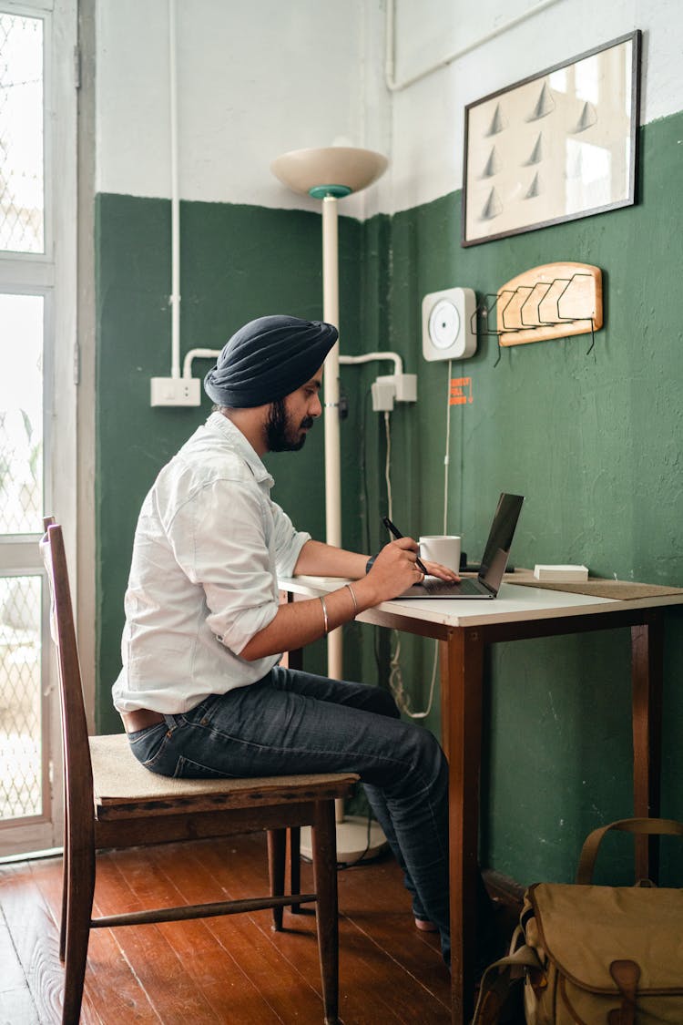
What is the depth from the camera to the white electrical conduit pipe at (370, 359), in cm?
293.8
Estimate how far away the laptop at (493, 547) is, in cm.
199.4
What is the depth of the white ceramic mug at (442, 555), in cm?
213.3
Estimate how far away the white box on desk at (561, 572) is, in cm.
214.3
